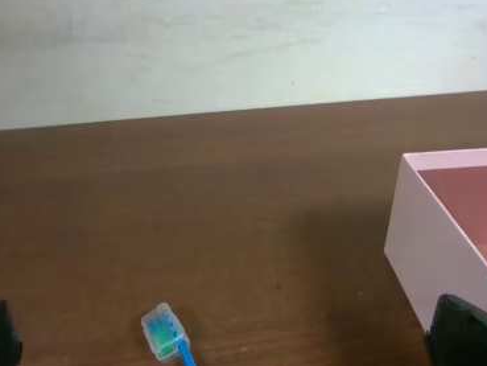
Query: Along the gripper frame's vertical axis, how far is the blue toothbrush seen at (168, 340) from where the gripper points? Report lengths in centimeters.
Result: down 14.8
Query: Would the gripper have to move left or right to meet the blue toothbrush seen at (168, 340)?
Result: left
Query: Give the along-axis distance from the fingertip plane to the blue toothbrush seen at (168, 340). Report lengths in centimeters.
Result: 12.8
